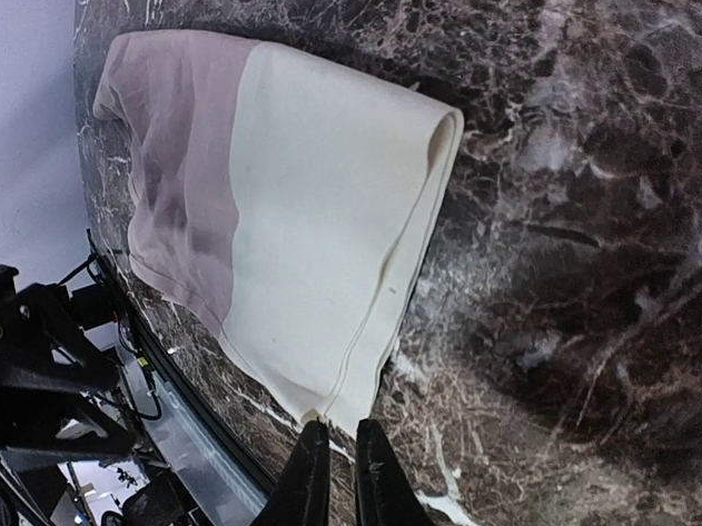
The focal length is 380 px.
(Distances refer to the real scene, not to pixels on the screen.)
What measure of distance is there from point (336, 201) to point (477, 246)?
46mm

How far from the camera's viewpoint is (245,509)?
0.342 meters

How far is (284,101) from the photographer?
11.1 cm

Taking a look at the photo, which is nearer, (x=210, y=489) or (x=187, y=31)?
(x=187, y=31)

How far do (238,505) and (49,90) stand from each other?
679 millimetres

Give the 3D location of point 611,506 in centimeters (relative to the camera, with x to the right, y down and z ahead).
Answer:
(7.7, 7.1, 7.8)

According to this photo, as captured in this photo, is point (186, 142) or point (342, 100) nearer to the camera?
point (342, 100)

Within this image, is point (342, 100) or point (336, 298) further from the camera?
point (336, 298)

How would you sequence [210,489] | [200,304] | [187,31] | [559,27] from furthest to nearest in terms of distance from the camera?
1. [210,489]
2. [200,304]
3. [187,31]
4. [559,27]

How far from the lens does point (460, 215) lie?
9.4cm

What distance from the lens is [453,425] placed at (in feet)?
0.376

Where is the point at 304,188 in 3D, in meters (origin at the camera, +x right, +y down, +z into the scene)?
(-0.015, -0.025, 0.124)

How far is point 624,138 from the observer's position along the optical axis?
0.061 metres

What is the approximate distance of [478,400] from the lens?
10.5 cm

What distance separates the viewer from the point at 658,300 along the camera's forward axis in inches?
2.50

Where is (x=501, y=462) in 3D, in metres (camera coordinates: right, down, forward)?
(0.048, 0.063, 0.104)

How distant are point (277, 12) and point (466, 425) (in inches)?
6.13

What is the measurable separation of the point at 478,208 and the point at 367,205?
0.034 m

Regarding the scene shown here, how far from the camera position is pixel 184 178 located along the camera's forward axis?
18.6 cm

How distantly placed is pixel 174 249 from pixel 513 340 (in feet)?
0.672

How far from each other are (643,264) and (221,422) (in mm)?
314

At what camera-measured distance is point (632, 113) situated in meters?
0.058

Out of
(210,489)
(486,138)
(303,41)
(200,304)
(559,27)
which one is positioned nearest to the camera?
(559,27)
